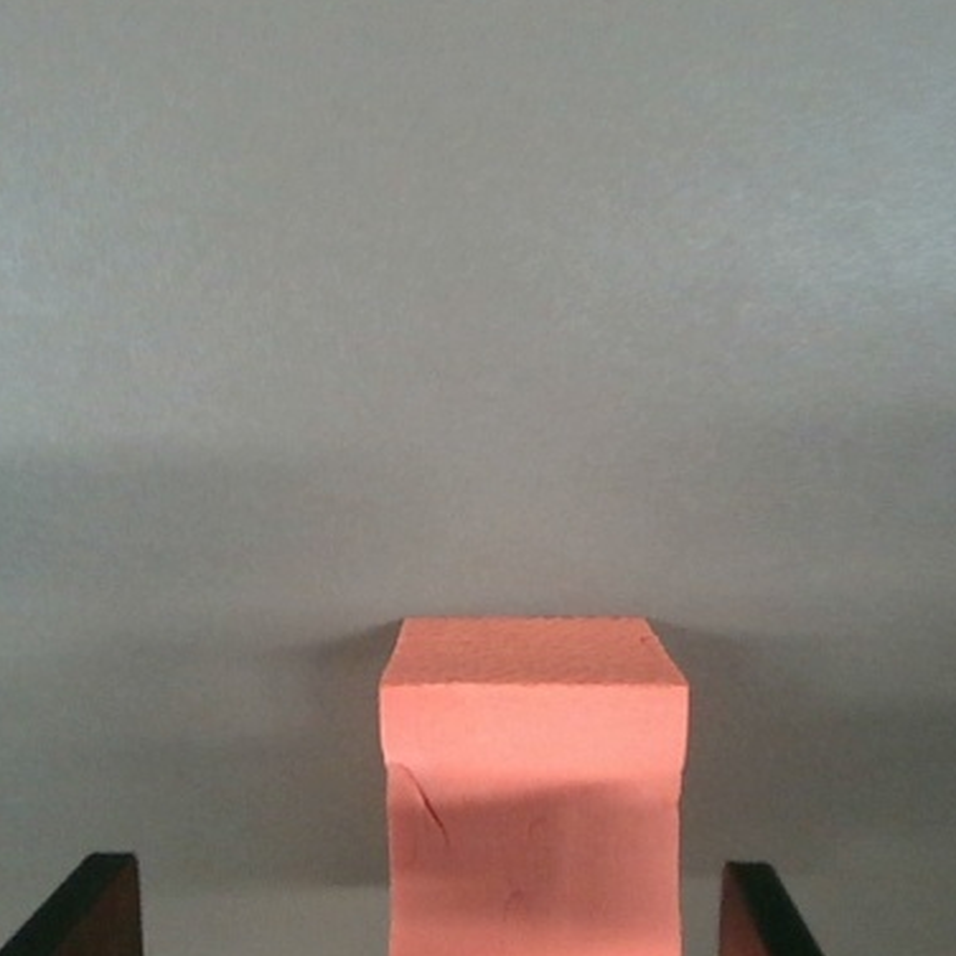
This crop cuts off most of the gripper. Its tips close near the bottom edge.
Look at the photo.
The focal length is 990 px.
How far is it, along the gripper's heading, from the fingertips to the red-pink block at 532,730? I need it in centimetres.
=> 2.5
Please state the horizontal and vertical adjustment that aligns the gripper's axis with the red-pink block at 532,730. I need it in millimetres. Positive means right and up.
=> (+18, +25)
